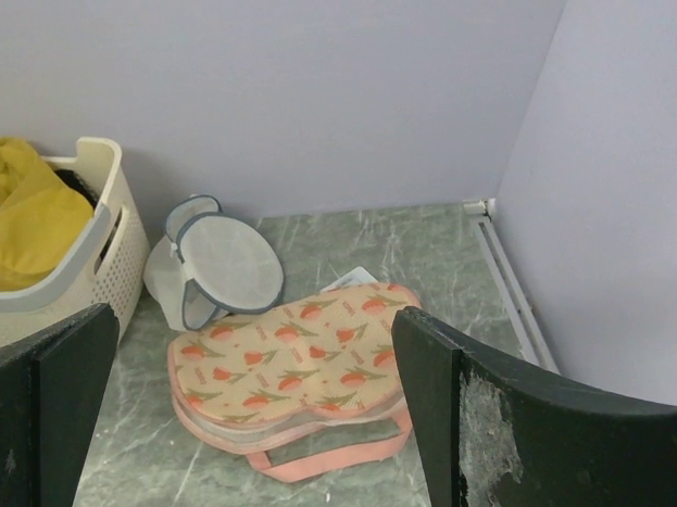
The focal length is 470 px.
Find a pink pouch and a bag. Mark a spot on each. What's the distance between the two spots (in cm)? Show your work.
Pink pouch: pixel (284, 374), depth: about 57.2 cm
Bag: pixel (213, 268), depth: about 61.7 cm
Difference in the image plane: about 15.6 cm
Depth difference = 61.7 - 57.2 = 4.5 cm
Distance = sqrt(difference in the image plane^2 + depth difference^2) = sqrt(15.6^2 + 4.5^2) = 16.2 cm
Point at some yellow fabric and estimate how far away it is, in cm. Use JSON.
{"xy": [34, 214], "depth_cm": 60.9}
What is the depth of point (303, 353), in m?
0.586
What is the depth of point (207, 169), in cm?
71.0
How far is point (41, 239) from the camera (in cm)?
59.3
